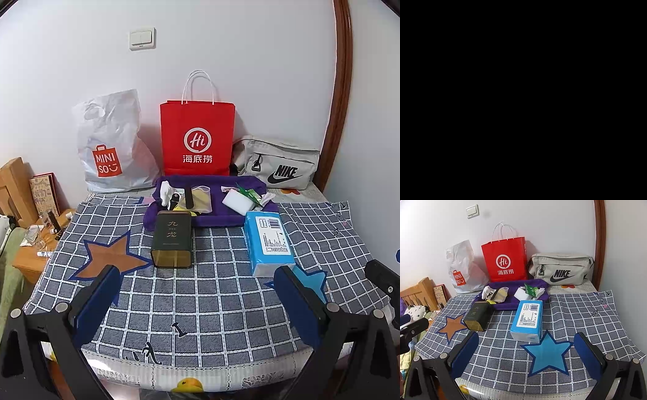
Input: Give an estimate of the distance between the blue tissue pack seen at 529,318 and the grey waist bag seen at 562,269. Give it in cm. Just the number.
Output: 35.5
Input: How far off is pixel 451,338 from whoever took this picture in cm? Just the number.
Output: 38.6
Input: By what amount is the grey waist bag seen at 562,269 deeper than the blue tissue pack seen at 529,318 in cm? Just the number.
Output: 19.6
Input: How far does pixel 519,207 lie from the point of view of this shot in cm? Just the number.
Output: 49.3
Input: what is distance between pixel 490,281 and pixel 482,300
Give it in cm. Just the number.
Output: 19.8
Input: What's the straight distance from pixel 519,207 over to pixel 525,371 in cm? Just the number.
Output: 78.0
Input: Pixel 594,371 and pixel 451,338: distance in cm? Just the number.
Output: 50.1
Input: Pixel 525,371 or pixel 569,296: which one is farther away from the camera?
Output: pixel 569,296
